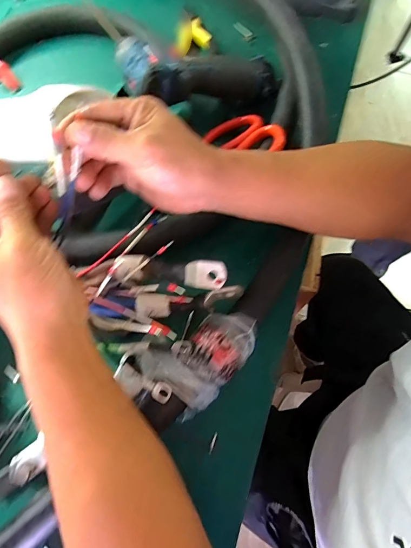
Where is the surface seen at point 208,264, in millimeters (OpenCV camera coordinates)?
(3, -8, 314)

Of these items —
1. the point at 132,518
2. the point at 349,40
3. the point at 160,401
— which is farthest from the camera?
the point at 349,40

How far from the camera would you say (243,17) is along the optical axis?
520 millimetres

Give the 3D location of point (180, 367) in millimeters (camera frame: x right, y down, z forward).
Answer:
(-21, 80, 300)

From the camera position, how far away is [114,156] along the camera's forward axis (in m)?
0.271

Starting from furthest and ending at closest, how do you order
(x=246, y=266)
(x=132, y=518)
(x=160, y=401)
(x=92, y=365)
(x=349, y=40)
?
1. (x=349, y=40)
2. (x=246, y=266)
3. (x=160, y=401)
4. (x=92, y=365)
5. (x=132, y=518)

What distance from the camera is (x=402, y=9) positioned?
1822 mm

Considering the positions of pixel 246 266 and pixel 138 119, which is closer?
pixel 138 119

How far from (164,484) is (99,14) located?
0.549 meters

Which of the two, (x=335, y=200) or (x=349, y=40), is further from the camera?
(x=349, y=40)

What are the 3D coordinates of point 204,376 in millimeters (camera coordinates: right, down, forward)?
(-1, 89, 301)

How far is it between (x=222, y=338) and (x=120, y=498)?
0.139m

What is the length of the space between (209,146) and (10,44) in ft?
1.393

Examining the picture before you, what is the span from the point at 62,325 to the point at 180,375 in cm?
10.4

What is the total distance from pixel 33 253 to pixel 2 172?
66 millimetres

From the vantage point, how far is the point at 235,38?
538 mm

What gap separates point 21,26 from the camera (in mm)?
489

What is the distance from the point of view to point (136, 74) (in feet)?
1.220

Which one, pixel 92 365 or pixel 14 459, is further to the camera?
pixel 14 459

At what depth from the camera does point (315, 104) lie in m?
0.411

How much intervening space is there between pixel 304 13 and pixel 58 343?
0.600 meters

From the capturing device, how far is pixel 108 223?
1.396 ft

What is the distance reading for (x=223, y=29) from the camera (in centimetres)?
54.4
